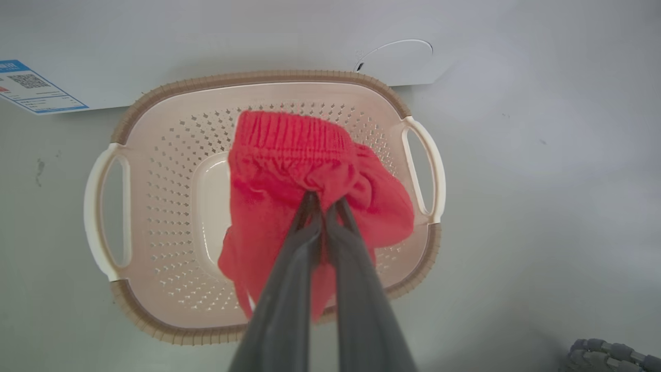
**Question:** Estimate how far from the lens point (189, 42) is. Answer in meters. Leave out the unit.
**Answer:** 0.265

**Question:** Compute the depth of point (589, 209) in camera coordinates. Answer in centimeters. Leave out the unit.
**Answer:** 47.5

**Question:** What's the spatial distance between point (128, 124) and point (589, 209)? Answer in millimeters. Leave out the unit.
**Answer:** 740

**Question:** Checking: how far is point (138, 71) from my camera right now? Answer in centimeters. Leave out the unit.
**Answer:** 29.7

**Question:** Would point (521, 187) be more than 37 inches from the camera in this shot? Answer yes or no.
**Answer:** No

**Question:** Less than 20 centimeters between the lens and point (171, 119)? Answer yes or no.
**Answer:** No

